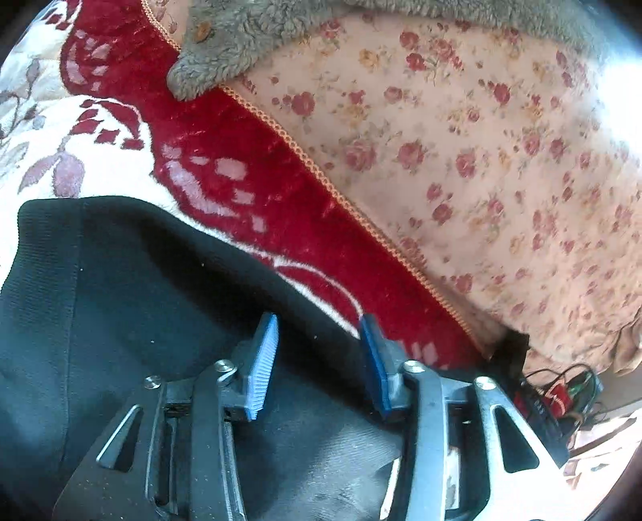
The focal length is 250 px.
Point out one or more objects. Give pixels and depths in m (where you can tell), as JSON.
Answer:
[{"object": "grey fleece garment", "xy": [241, 41]}, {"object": "rose-print quilt", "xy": [462, 160], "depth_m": 0.202}, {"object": "red-and-white floral blanket", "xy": [249, 160], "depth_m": 0.196}]

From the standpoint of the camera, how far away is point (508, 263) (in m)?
0.237

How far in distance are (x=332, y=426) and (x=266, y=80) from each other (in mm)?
286

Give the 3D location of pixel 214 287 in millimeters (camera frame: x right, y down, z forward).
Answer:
(-56, 13, 126)

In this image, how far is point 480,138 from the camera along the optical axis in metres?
0.191

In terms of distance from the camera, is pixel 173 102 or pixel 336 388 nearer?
pixel 336 388

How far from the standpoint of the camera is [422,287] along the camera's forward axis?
0.869 ft

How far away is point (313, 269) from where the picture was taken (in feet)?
0.637

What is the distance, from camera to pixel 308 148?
22.0 centimetres

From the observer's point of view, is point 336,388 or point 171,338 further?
point 336,388

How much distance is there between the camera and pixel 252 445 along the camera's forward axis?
9.4cm

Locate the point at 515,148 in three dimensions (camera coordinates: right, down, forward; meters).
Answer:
(0.222, -0.129, 0.189)

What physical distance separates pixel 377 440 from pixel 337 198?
0.210 meters

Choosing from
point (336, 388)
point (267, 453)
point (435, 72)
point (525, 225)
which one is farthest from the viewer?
point (525, 225)

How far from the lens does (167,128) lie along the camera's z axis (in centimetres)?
16.5

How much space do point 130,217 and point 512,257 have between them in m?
0.365

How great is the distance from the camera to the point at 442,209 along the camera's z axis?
0.224 m

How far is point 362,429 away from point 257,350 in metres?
0.090
